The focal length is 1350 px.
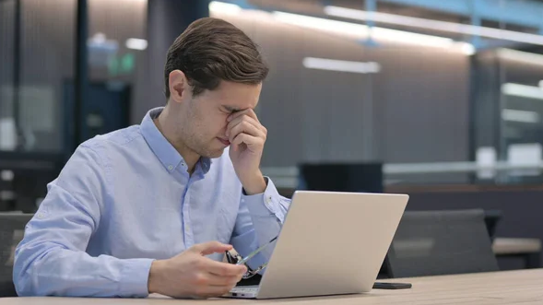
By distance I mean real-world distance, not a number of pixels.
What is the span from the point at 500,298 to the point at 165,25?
547 centimetres

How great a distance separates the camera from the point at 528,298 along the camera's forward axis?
2.74 m

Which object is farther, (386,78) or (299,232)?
(386,78)

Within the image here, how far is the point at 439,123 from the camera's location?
1332 centimetres

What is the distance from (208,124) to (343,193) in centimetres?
73

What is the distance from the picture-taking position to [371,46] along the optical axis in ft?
45.9

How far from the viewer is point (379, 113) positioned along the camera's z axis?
13.9 m

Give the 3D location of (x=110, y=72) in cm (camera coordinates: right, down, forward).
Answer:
(-152, -76, 1276)

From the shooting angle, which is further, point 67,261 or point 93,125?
point 93,125

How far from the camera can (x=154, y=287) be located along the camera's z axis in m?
2.61

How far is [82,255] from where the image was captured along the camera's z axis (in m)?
2.72

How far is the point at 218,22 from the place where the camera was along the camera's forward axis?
10.6ft

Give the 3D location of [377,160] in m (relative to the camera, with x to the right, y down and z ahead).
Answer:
(1.08, 0.08, 13.76)

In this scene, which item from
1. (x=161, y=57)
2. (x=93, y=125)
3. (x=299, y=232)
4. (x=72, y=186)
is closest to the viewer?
(x=299, y=232)

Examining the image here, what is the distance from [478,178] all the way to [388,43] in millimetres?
2576

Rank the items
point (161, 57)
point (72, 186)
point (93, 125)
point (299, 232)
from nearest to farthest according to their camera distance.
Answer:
point (299, 232) < point (72, 186) < point (161, 57) < point (93, 125)

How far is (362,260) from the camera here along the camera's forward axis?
2797mm

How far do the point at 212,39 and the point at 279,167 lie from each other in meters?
10.4

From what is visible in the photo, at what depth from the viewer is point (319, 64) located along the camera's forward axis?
1376cm

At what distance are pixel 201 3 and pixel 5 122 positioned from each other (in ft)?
19.6

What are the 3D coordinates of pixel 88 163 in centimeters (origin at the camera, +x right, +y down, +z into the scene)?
(-42, 3, 309)

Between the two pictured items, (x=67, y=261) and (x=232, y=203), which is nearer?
(x=67, y=261)

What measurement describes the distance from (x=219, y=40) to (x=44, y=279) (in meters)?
0.75
